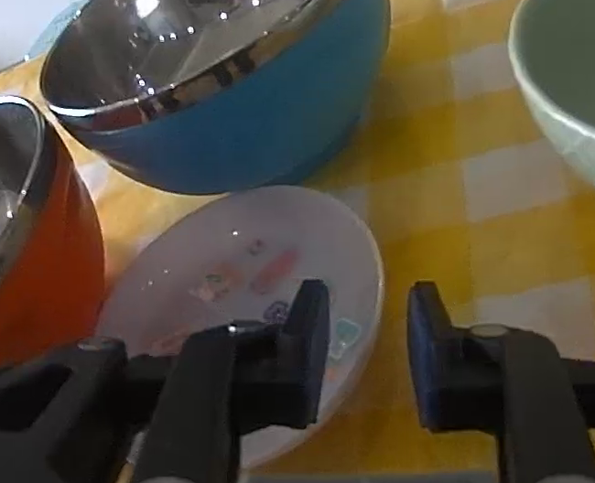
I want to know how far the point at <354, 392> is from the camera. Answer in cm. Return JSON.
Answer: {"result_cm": 17.6}
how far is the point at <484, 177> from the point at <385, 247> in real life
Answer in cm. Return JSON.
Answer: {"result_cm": 3.7}
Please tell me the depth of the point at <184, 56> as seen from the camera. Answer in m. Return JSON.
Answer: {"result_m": 0.252}
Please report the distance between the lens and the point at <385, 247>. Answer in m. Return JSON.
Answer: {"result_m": 0.202}
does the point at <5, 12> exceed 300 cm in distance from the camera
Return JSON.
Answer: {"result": false}
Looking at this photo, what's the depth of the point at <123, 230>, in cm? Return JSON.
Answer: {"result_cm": 26.6}
